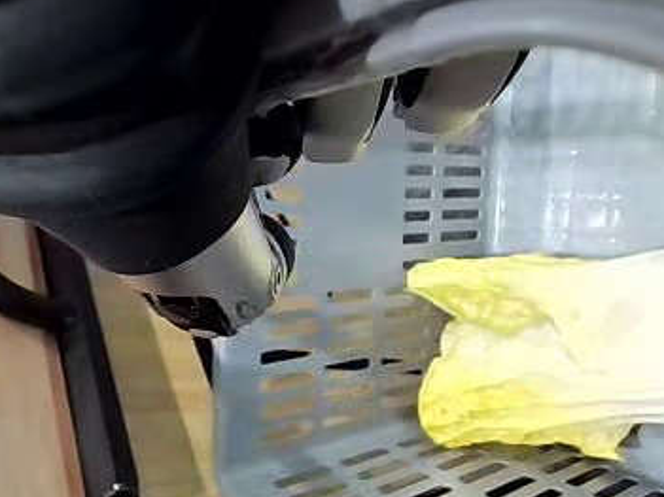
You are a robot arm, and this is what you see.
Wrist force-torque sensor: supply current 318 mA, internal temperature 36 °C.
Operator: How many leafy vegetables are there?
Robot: There is one leafy vegetable in view.
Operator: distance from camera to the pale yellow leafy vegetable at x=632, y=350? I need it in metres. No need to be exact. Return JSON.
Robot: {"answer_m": 0.28}
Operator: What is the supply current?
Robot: The supply current is 318 mA.
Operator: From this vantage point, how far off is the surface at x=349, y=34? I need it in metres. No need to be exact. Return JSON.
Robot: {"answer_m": 0.07}
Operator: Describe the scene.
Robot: A pale yellow and white leafy vegetable lies in a grey plastic basket with slotted sides and base. Black and silver robotic fingers reach in from the upper left. A light wooden surface and a dark bar are visible at the lower left.
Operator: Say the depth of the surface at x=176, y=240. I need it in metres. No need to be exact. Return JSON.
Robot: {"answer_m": 0.08}
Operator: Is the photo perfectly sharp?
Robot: No, the image looks somewhat soft and smeared, with little fine detail.
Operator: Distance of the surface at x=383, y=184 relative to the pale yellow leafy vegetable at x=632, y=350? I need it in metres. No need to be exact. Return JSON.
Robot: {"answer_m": 0.13}
